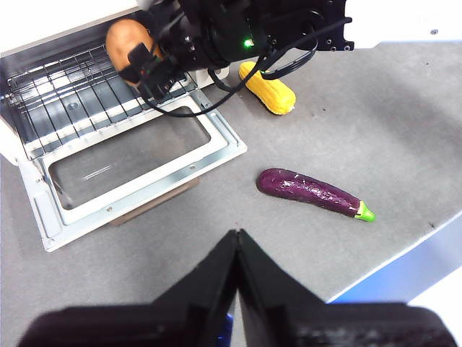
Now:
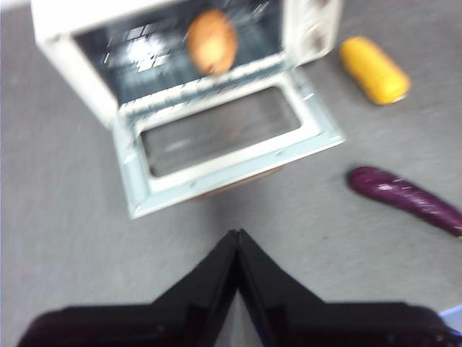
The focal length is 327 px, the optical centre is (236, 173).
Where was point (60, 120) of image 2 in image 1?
out of view
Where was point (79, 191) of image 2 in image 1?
out of view
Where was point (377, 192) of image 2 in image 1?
[282, 189]
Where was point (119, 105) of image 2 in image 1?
[24, 140]
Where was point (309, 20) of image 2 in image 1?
hidden
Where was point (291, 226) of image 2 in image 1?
[212, 233]
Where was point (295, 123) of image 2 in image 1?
[204, 139]
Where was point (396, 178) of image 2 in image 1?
[296, 174]
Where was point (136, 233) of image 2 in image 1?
[55, 268]
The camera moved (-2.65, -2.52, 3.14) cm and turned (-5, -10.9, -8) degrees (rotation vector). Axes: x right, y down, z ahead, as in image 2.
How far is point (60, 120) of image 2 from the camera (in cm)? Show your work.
Match in image 1: out of view, so can't triangulate
Depth by eye ≈ 55.5 cm
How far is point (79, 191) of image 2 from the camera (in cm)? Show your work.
Match in image 1: out of view, so can't triangulate
Depth by eye ≈ 49.4 cm
